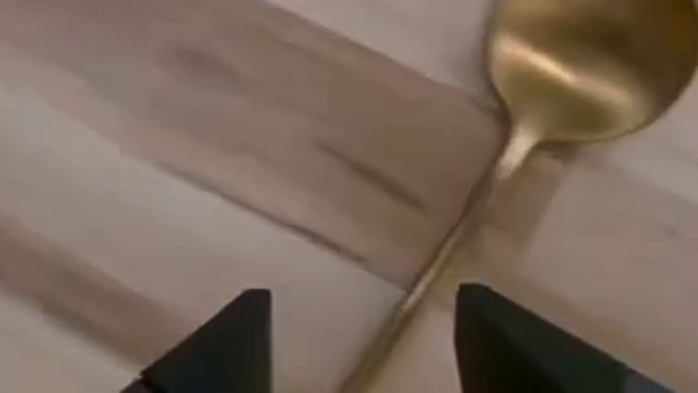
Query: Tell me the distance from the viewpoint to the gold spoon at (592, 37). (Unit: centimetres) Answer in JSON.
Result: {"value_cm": 13.4}
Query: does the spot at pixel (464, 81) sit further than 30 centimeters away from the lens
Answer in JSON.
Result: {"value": false}
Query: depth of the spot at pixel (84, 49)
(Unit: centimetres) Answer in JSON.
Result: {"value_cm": 15.6}
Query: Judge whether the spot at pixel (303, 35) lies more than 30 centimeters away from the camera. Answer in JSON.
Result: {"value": false}
